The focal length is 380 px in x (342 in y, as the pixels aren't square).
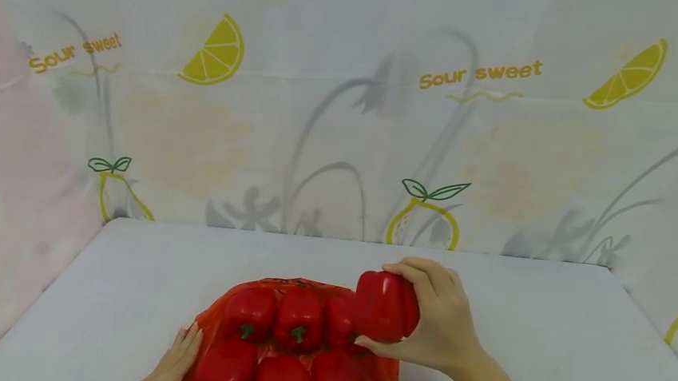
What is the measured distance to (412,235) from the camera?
718 mm

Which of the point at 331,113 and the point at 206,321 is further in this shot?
the point at 331,113

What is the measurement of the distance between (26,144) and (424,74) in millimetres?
583

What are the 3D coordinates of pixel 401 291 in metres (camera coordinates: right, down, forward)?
(0.063, 0.115, 0.392)

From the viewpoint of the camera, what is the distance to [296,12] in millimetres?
487

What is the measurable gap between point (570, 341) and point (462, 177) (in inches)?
12.23

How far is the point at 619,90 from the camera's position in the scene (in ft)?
1.784

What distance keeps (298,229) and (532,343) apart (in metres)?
0.428

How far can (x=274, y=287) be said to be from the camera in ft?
1.842

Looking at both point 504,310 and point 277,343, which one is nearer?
point 277,343

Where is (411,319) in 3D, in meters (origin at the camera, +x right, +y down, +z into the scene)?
(0.072, 0.143, 0.384)

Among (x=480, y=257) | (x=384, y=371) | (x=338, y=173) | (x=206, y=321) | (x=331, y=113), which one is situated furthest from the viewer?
(x=480, y=257)

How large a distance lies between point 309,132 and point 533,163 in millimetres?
363

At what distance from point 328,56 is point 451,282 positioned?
36.3cm

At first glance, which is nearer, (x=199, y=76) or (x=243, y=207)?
(x=199, y=76)

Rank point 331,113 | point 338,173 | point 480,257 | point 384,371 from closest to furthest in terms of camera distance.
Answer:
point 384,371
point 331,113
point 338,173
point 480,257

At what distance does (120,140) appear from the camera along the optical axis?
25.32 inches

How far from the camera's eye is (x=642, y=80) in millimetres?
535

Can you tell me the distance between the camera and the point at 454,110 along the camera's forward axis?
0.568 meters

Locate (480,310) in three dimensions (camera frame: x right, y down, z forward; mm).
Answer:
(232, 220, 634)

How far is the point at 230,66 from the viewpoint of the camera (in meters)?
0.537

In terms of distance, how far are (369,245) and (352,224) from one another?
0.060 meters

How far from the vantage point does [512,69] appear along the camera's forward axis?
0.514 meters
